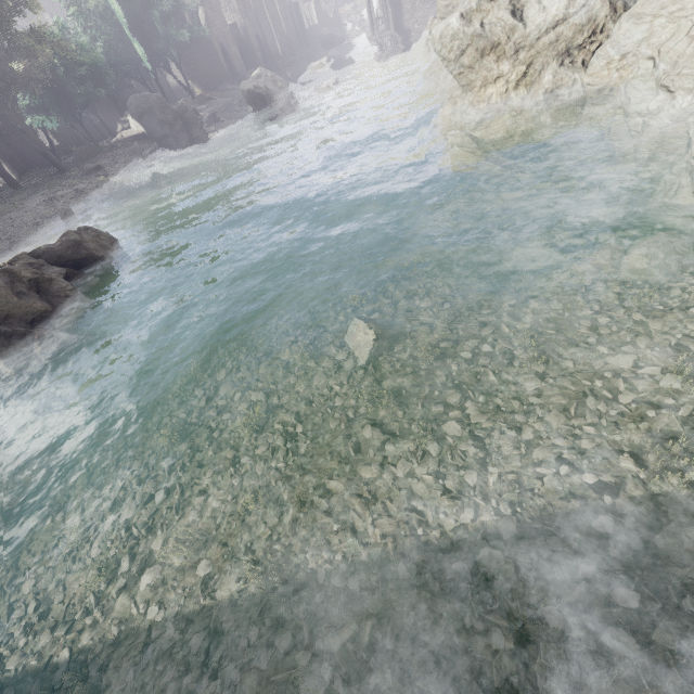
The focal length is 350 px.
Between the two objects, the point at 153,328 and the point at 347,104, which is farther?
the point at 347,104

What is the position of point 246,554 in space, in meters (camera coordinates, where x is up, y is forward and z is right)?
(-2.19, 3.65, -1.06)

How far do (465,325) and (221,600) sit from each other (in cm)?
432

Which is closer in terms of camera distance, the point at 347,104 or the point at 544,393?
the point at 544,393

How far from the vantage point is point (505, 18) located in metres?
7.54

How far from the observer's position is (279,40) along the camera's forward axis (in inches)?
2389

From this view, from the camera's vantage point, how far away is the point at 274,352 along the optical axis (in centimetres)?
593

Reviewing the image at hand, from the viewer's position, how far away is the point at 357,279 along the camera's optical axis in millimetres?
6844

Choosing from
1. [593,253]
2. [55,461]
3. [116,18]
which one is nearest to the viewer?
[593,253]

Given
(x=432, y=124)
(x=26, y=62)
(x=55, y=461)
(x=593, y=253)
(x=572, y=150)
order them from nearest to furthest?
(x=593, y=253), (x=55, y=461), (x=572, y=150), (x=432, y=124), (x=26, y=62)

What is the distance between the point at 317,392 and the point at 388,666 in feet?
9.92

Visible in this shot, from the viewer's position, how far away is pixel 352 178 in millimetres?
11688

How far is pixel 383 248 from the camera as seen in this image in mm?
7824

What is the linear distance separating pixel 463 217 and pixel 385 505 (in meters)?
7.39

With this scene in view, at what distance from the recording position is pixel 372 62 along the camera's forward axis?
34.4m

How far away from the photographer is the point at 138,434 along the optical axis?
5.77 m

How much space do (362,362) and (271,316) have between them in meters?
2.52

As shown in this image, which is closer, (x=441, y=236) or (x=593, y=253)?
(x=593, y=253)

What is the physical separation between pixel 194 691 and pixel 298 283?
6211mm

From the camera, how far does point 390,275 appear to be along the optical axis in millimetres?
6551

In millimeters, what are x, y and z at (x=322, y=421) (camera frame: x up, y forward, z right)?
(-973, 4547, -320)

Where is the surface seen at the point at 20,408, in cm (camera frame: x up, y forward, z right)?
(-129, 731, -689)

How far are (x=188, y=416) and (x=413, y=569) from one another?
4144mm
